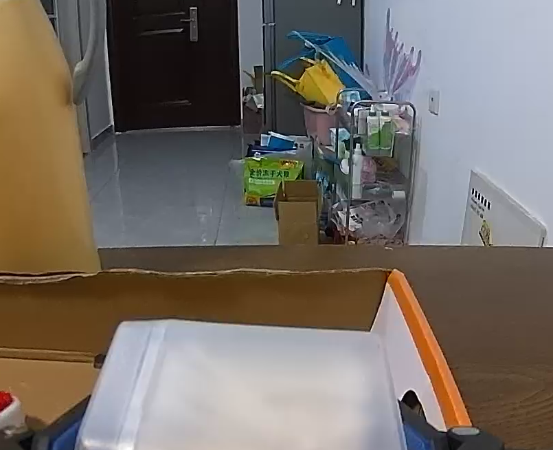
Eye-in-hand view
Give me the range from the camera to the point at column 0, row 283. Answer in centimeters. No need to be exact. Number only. 30
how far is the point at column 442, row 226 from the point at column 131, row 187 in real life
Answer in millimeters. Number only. 2200
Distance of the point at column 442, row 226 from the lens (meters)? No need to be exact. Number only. 1.66
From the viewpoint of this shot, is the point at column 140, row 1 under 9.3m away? yep
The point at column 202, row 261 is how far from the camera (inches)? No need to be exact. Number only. 18
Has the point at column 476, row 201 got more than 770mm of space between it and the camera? yep
